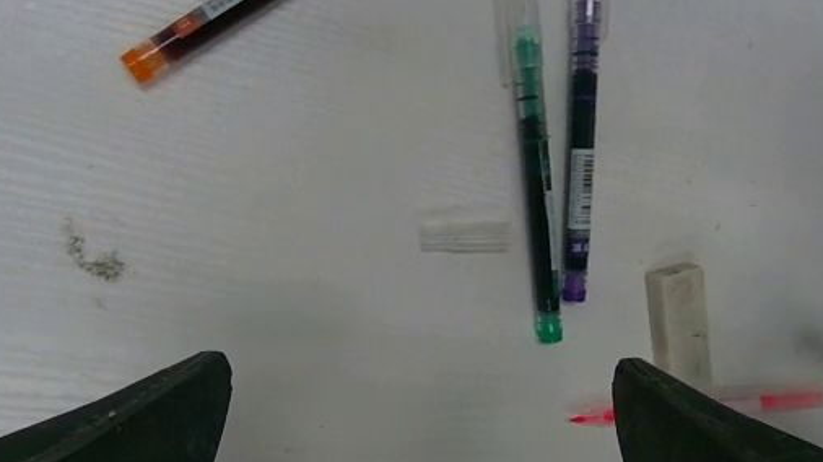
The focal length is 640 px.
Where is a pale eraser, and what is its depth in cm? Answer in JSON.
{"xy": [677, 296], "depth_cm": 25.4}
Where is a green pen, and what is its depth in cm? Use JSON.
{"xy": [518, 17], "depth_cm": 22.2}
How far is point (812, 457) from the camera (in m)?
0.09
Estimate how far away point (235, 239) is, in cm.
20.8
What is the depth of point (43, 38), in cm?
18.2
